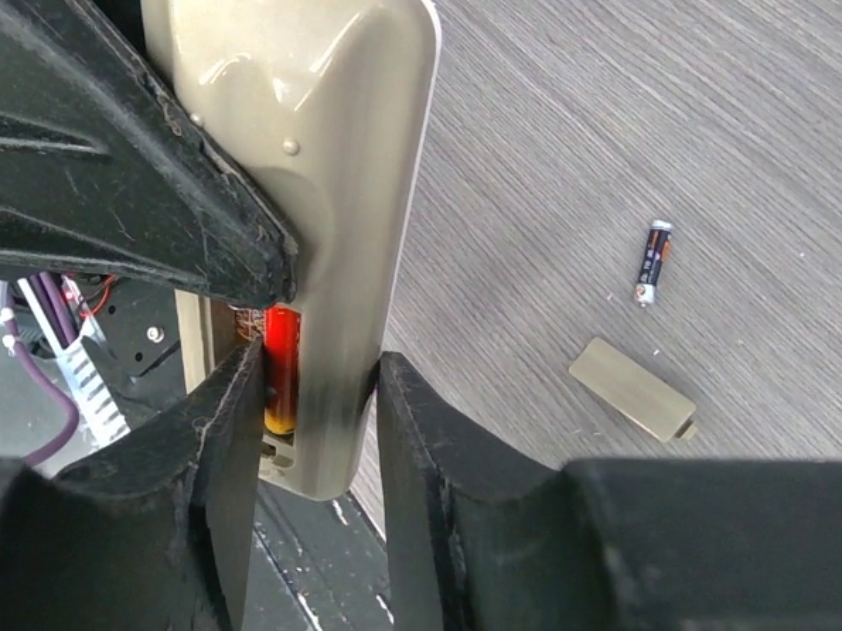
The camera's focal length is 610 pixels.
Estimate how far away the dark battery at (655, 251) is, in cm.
30.9
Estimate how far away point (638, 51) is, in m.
0.325
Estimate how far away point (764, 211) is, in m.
0.293
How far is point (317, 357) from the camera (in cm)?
12.5
